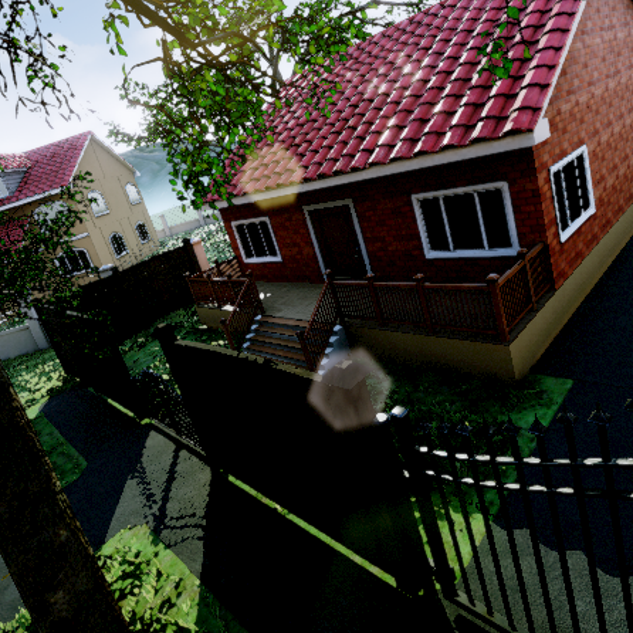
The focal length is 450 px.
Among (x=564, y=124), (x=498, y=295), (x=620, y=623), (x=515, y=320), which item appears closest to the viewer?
(x=620, y=623)

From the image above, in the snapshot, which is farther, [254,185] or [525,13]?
[254,185]

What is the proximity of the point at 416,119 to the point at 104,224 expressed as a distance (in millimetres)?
26044

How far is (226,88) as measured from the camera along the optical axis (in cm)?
544

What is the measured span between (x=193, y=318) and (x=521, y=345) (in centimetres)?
1099

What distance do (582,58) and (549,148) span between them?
265cm

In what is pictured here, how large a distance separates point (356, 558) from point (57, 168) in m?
29.5

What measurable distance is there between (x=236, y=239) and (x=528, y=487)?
41.3ft

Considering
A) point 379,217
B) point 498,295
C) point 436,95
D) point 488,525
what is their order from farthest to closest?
1. point 379,217
2. point 436,95
3. point 498,295
4. point 488,525

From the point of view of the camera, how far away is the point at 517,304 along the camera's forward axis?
739cm

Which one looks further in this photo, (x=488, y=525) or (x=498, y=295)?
(x=498, y=295)

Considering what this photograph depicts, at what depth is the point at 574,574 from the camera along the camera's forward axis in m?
4.70

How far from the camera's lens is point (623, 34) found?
10436 mm

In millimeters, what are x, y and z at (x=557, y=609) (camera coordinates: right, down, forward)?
(2165, 2604, 4489)

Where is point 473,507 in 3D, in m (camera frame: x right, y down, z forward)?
(1.84, 2.20, 5.69)

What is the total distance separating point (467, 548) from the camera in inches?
208

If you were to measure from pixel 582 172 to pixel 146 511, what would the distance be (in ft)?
33.0

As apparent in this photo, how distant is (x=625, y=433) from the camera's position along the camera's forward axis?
5.94 meters

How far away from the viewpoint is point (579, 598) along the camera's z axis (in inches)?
177

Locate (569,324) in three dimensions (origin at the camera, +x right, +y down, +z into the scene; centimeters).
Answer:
(463, 8, 852)

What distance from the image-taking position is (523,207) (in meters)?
7.89

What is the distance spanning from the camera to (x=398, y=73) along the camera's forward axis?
1044cm

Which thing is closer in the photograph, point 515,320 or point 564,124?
point 515,320
